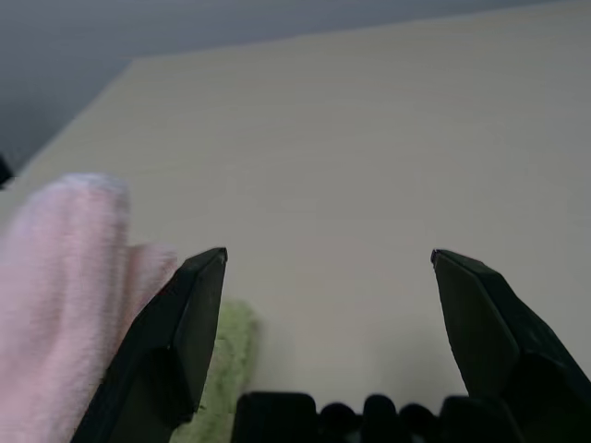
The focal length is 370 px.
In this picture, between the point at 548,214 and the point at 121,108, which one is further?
the point at 121,108

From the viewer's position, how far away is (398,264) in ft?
0.769

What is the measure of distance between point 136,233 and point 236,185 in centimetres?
9.4

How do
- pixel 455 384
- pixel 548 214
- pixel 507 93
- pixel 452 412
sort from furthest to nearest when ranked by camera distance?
pixel 507 93, pixel 548 214, pixel 455 384, pixel 452 412

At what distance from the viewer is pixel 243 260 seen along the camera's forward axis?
0.251 meters

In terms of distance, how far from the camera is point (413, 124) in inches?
15.58

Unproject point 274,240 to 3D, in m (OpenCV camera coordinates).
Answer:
(-0.016, 0.012, 0.265)

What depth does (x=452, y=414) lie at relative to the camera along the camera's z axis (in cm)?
6.1

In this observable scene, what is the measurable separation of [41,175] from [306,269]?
32.4 centimetres

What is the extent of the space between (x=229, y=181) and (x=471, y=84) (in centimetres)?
34.9

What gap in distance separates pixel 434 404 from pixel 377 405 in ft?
0.403

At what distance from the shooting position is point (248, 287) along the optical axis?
23.2cm

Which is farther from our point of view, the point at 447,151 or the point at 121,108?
the point at 121,108

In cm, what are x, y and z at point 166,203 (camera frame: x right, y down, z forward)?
(-11.3, -1.8, 31.7)

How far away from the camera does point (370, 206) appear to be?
28.6cm

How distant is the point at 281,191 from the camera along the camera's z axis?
1.035ft

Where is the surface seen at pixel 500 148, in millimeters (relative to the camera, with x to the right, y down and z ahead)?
(190, -71, 337)

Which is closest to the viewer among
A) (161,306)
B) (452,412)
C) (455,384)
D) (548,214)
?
(452,412)

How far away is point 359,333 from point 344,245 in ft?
0.236

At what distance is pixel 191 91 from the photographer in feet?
1.830

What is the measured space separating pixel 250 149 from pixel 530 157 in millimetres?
265

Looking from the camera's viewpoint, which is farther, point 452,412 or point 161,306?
point 161,306

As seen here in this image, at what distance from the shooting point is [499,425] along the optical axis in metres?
0.059
